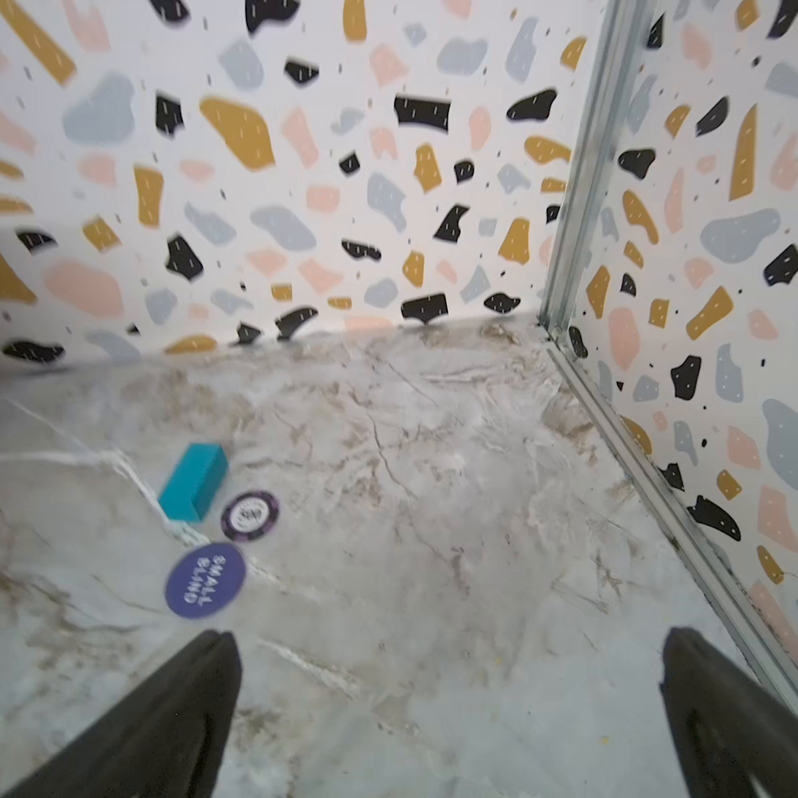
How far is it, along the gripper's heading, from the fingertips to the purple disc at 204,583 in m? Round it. 0.15
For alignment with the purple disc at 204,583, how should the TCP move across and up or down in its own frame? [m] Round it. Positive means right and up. -0.16, -0.15
